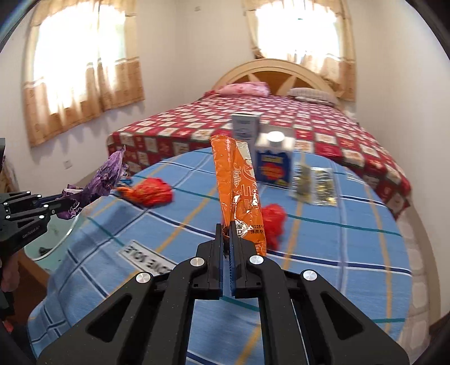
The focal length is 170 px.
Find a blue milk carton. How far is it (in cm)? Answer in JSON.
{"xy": [275, 142], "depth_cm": 29.7}
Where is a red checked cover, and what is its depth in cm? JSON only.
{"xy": [182, 129], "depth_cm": 74.1}
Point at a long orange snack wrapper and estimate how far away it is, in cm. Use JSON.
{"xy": [235, 174], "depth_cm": 15.8}
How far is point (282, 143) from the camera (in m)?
0.300
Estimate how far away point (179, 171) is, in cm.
38.7
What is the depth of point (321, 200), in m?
0.277
